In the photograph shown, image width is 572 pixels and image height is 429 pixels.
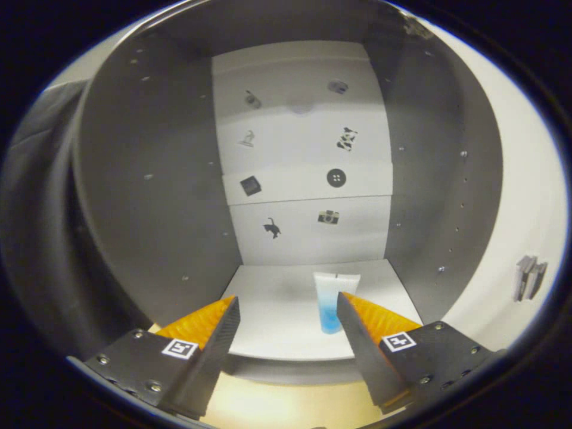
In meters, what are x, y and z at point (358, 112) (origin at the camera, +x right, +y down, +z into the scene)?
(0.154, -0.251, 0.345)

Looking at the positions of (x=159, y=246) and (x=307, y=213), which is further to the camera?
(x=307, y=213)

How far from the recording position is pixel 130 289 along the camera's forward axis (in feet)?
0.46

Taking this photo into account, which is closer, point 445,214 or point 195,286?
point 445,214

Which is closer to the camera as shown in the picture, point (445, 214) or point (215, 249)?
point (445, 214)

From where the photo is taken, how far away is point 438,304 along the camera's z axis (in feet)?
0.58

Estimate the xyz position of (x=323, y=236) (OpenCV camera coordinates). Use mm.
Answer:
(85, 57, 432)

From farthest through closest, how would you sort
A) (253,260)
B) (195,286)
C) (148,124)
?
(253,260) → (195,286) → (148,124)

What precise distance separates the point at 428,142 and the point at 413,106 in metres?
0.08

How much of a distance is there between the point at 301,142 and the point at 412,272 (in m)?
0.36

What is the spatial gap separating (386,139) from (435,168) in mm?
188

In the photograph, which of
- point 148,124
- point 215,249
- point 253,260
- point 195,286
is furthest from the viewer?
point 253,260

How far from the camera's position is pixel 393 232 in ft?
1.25

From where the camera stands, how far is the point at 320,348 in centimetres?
21.5

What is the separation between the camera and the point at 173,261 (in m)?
0.22

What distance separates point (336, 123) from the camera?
35.8 cm

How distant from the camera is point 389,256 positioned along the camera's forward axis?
1.306 feet

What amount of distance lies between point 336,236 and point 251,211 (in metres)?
0.20

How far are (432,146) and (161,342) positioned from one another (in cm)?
34.7

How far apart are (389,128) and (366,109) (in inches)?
2.66

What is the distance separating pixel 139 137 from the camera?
6.64 inches

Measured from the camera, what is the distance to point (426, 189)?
0.24 meters

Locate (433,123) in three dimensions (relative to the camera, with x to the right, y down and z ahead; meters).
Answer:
(0.196, -0.143, 0.177)
